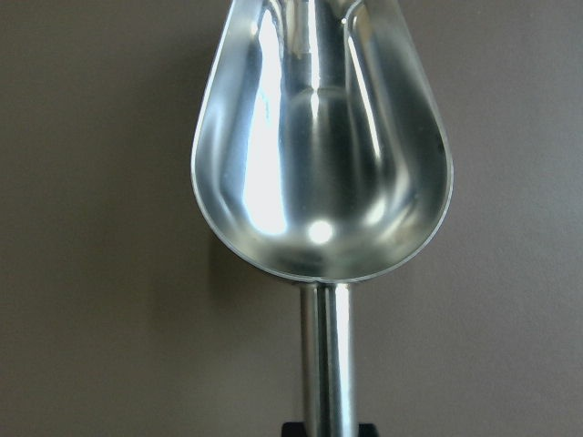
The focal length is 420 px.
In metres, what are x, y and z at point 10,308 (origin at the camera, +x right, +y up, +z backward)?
(-0.137, -0.044, -0.204)

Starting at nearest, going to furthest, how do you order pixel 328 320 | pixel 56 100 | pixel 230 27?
pixel 328 320 → pixel 230 27 → pixel 56 100

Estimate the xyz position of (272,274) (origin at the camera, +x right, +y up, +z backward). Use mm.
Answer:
(-6, -18, -129)

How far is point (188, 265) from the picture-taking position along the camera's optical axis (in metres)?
0.207

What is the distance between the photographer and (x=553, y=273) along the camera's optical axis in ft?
0.670

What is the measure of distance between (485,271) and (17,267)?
229mm

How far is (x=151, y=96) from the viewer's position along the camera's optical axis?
218mm

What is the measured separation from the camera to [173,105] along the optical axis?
217mm

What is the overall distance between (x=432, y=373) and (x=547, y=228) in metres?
0.091

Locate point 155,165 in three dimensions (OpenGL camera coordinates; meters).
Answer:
(-0.070, 0.026, -0.213)

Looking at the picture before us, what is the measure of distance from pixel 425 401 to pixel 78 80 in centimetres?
23.6

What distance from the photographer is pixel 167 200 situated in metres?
0.211

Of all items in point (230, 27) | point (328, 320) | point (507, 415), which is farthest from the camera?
point (507, 415)

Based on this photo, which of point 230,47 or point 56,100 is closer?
point 230,47

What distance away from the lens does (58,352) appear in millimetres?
202

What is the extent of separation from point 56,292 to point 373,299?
0.505 feet

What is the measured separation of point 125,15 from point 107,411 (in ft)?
0.658

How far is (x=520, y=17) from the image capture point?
0.222 metres

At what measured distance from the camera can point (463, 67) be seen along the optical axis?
0.218 m

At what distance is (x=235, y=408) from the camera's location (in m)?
0.198

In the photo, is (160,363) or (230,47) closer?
(230,47)

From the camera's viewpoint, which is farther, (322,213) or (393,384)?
(393,384)

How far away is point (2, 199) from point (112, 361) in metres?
0.099
